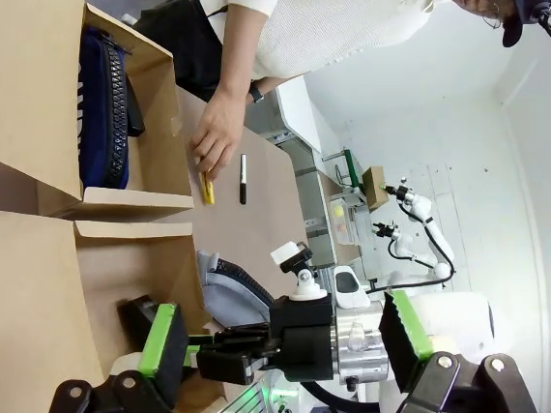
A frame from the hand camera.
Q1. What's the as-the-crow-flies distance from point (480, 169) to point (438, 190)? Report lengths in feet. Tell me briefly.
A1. About 1.7 feet, straight-line.

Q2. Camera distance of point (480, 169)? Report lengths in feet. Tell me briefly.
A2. 10.2 feet, roughly.

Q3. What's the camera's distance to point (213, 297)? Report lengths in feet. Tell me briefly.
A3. It's 1.7 feet away.

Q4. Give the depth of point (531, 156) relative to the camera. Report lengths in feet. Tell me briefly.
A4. Looks like 9.1 feet.

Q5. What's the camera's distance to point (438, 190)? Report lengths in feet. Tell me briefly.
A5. About 10.6 feet from the camera.

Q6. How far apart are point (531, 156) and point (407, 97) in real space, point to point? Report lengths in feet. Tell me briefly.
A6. Just about 4.5 feet.

